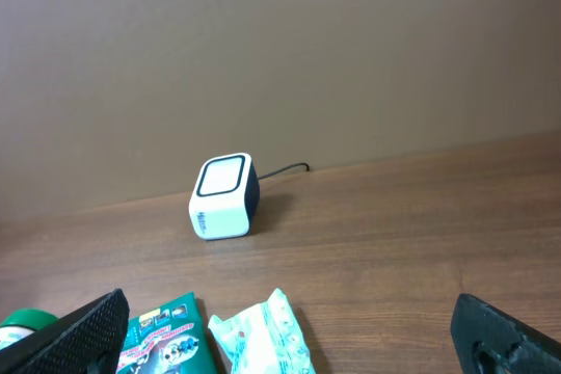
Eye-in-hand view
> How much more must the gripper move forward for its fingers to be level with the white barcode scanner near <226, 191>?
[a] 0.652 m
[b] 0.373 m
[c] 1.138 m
[b]
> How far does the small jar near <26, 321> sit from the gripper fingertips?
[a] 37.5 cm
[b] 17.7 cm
[a]
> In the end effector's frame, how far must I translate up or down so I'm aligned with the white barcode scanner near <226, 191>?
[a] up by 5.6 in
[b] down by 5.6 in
[b]
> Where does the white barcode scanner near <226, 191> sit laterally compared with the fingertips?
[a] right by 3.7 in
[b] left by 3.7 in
[b]
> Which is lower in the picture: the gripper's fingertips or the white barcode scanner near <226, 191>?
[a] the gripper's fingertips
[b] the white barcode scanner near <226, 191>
[a]
